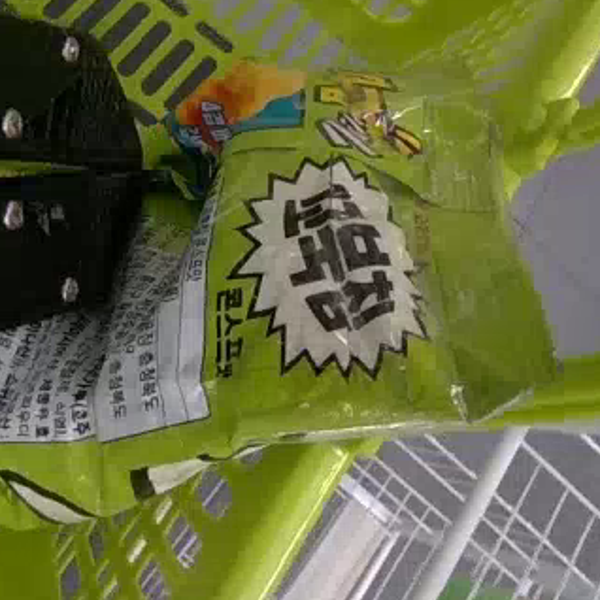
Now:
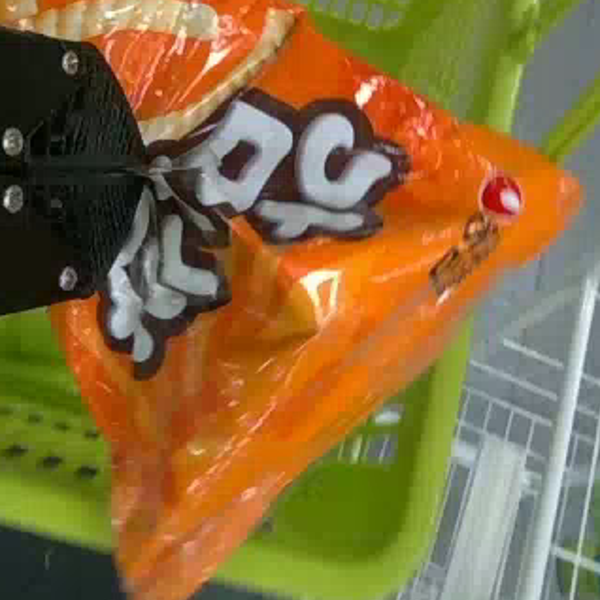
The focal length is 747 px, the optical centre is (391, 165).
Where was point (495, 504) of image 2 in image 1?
[337, 571]
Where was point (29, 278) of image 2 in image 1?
on the gripper
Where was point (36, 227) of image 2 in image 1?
on the gripper
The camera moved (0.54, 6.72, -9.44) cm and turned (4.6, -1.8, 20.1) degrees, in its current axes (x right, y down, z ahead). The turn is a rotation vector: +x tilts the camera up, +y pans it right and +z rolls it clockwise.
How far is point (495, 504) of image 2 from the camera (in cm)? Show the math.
Match in image 1: (337, 571)
Lens distortion: too large to triangulate
Depth: about 68.9 cm
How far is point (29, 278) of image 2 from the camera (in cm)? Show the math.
Match in image 1: it moves with the camera, so can't triangulate
Depth: about 14.7 cm
